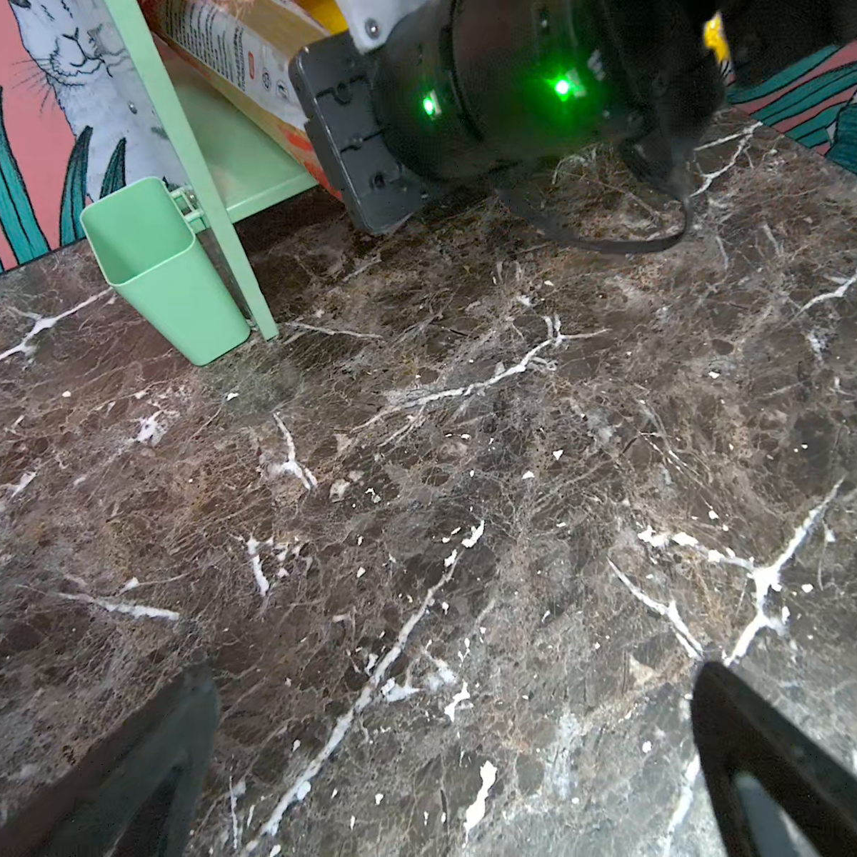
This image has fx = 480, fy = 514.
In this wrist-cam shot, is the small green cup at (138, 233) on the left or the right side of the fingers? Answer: Left
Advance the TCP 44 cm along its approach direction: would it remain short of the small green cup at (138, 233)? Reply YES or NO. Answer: NO
